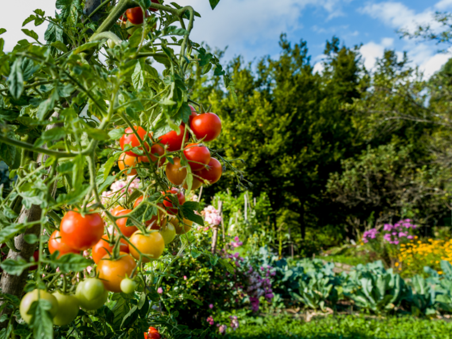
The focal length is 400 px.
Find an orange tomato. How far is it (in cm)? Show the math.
Position in the image: (115, 270)
Endpoints: (102, 281), (132, 257)
Apparent span = √((132 − 102)² + (281 − 257)²) = 38 px
Physical span ≈ 6.2 cm
Depth = focal length × physical span ÷ apparent span = 400 × 6.2 ÷ 38 = 65.3 cm
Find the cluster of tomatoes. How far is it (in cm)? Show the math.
Position in the image: (176, 145)
Endpoints: (121, 154), (209, 149)
Apparent span = √((209 − 121)² + (154 − 149)²) = 88 px
Physical span ≈ 17.6 cm
Depth = focal length × physical span ÷ apparent span = 400 × 17.6 ÷ 88 = 80.0 cm
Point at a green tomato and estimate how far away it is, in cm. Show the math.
Position in the image: (65, 308)
Endpoints: (63, 325), (66, 295)
Apparent span = √((66 − 63)² + (325 − 295)²) = 30 px
Physical span ≈ 4.7 cm
Depth = focal length × physical span ÷ apparent span = 400 × 4.7 ÷ 30 = 62.7 cm
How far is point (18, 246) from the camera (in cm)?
84.5
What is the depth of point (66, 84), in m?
0.63
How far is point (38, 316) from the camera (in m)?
0.53
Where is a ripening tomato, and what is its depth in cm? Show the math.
Position in the image: (81, 230)
Endpoints: (60, 230), (104, 230)
Apparent span = 104 − 60 = 44 px
Physical span ≈ 6.9 cm
Depth = focal length × physical span ÷ apparent span = 400 × 6.9 ÷ 44 = 62.7 cm
